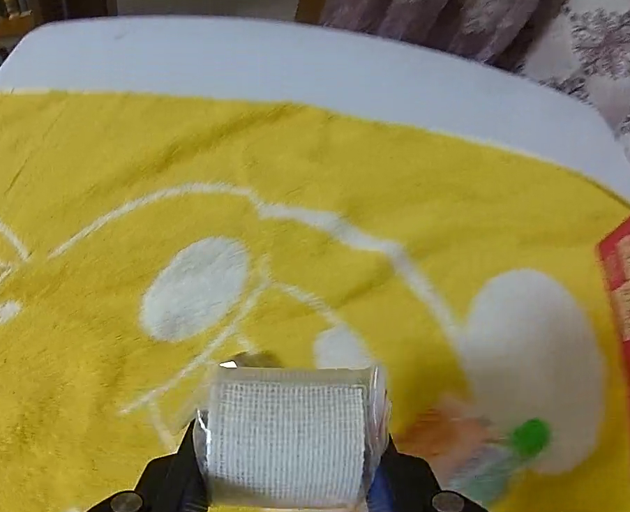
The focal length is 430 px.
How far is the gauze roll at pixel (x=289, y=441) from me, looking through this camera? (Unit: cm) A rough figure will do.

About 9 centimetres.

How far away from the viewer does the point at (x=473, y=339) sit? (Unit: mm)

It's 265 millimetres away.

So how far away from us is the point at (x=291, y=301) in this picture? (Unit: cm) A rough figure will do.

25 centimetres or so.

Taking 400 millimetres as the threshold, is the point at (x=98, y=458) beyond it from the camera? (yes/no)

no

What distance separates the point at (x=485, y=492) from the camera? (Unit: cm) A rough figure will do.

It's about 19 centimetres away.

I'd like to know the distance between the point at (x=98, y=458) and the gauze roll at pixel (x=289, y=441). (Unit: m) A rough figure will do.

Roughly 0.15 metres in a straight line.

